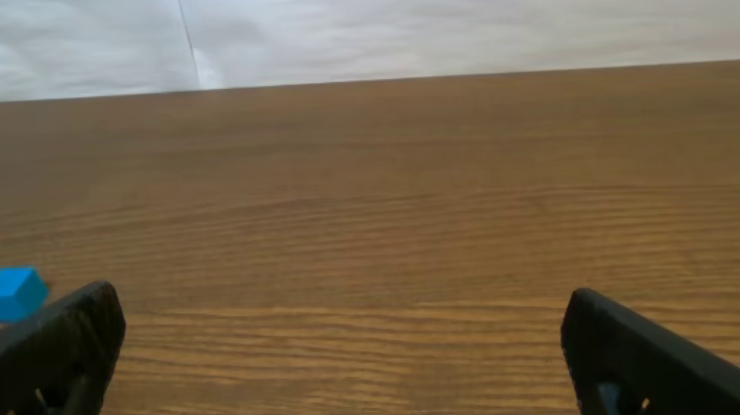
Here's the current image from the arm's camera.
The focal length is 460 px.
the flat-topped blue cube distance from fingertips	31.1 cm
